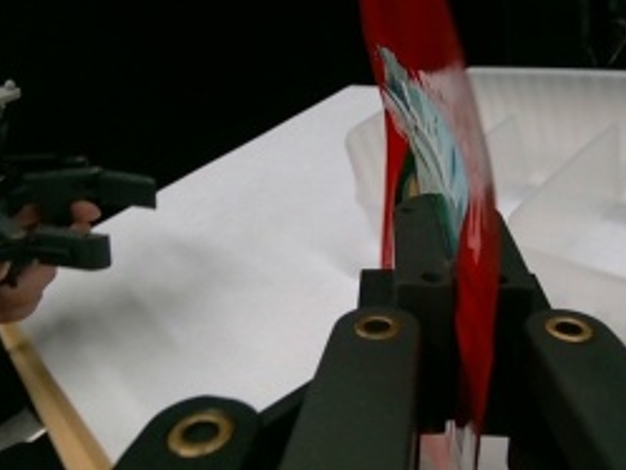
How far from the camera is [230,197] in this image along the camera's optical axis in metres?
0.589

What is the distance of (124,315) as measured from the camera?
0.459 metres

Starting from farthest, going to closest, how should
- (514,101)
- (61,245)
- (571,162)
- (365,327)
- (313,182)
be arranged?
(313,182) → (514,101) → (61,245) → (571,162) → (365,327)

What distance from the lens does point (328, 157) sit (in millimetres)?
597

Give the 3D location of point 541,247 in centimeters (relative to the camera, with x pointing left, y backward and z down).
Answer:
(-13.6, -30.9, 0.8)

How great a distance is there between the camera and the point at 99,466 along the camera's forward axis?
0.332 metres

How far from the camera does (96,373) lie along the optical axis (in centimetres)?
40.5

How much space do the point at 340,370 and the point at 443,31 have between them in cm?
4.3

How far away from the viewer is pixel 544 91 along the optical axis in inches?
14.62

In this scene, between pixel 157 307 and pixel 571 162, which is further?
pixel 157 307

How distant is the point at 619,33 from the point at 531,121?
5.723 ft

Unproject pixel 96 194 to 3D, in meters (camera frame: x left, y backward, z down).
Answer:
(0.150, -0.410, -0.029)

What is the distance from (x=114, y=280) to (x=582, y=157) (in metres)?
0.401

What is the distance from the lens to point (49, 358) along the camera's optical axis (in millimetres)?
442

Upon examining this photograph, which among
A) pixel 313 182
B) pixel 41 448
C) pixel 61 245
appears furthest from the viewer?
pixel 313 182

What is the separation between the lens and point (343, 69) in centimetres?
141.8

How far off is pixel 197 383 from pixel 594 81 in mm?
324

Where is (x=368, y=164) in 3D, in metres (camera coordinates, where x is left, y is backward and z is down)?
(-0.041, -0.391, -0.051)

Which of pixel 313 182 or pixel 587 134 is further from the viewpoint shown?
pixel 313 182

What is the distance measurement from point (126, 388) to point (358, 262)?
176 mm

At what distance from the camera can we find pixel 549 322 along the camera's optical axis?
0.228 feet

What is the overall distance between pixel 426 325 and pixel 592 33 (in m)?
1.873

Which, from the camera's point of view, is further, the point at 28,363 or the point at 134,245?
the point at 134,245
